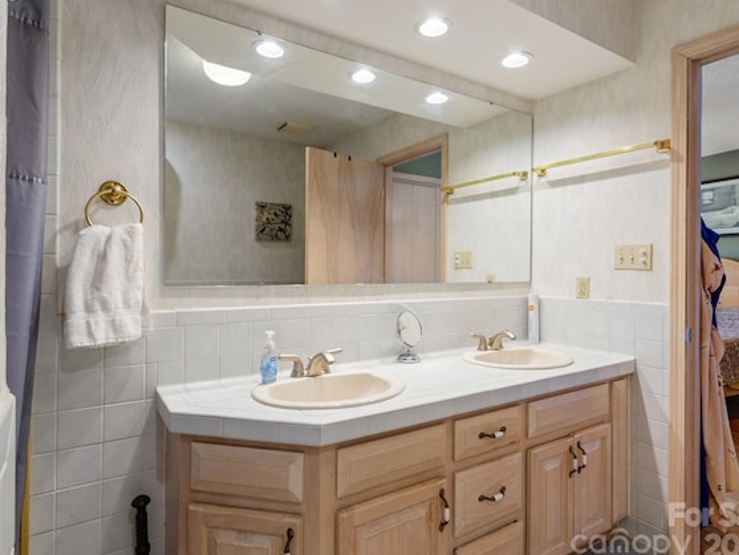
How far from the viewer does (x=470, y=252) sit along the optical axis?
225 cm

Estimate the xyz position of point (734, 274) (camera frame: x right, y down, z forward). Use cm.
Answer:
(382, -4, 463)

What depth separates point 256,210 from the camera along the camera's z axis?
1.68 m

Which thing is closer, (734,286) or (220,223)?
(220,223)

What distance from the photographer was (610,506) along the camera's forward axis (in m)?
1.90

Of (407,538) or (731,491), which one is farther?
(731,491)

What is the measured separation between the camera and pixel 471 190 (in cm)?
226

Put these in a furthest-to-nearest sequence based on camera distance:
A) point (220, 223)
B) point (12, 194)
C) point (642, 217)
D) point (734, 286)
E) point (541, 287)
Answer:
1. point (734, 286)
2. point (541, 287)
3. point (642, 217)
4. point (220, 223)
5. point (12, 194)

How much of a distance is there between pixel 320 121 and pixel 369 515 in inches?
55.1

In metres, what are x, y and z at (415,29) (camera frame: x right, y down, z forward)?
(0.18, -0.96, 1.72)

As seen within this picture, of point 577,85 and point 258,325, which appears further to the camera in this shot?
point 577,85

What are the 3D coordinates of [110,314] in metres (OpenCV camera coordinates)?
(-0.74, 0.10, 1.32)

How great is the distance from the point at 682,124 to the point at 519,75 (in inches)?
28.6

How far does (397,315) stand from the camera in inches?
76.0

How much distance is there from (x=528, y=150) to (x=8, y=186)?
221 cm

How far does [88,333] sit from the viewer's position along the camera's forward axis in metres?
1.28

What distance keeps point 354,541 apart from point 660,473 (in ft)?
4.68

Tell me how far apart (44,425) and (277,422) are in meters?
0.70

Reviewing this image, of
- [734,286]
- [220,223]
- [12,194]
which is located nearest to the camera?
[12,194]

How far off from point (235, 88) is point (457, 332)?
4.55 ft

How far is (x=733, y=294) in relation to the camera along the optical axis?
4658 mm

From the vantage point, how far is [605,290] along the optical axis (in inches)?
82.4

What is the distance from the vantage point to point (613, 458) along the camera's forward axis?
1.91 metres
